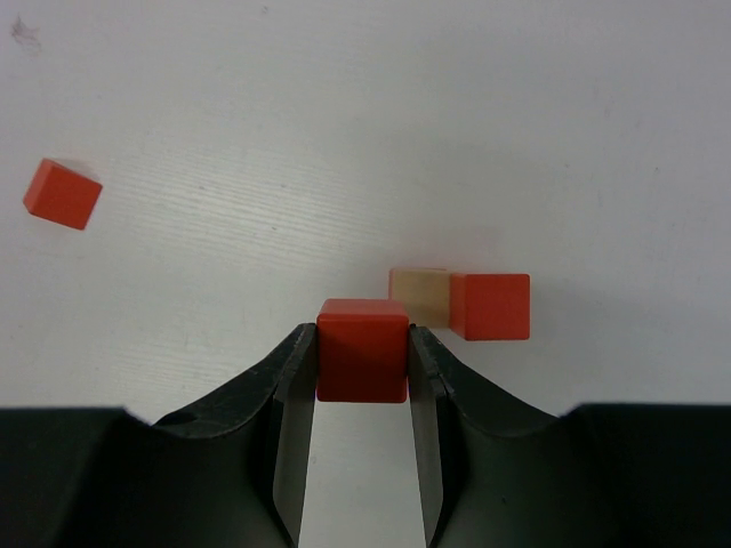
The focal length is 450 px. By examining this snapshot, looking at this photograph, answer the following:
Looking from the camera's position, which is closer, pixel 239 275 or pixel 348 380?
pixel 348 380

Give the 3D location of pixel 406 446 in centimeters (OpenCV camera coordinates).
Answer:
(2.7, 10.6, 27.1)

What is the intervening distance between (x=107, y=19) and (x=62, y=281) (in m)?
0.16

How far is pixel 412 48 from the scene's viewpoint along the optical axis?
263 millimetres

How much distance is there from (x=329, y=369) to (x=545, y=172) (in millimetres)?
194

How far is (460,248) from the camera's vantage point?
0.27 metres

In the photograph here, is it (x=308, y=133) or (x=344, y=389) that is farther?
(x=308, y=133)

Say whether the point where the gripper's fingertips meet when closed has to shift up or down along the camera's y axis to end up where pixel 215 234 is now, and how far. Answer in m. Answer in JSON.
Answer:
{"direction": "up", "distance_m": 0.043}

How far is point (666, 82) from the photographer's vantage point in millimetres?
266

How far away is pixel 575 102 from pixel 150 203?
25.9 cm

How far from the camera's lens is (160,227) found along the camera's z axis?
264 millimetres

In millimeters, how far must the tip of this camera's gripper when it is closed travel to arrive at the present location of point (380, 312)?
10

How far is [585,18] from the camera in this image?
264 mm

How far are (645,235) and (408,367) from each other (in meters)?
0.21

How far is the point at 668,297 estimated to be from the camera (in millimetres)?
271

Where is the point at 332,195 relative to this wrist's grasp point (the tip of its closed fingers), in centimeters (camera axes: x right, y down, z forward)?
(-1.7, -6.6, 11.6)

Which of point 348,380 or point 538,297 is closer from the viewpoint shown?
point 348,380

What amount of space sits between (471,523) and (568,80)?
0.27 meters

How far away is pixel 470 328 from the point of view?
0.20 meters

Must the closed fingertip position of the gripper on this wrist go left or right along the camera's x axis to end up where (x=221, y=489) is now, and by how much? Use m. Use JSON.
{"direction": "left", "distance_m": 0.017}

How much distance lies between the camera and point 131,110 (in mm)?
261

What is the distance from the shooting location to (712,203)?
26.9cm

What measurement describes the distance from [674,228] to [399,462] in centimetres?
21.9

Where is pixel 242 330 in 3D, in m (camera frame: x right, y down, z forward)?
(-0.070, 0.035, 0.267)

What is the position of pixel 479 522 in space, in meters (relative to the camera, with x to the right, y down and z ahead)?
(0.017, 0.035, 0.063)
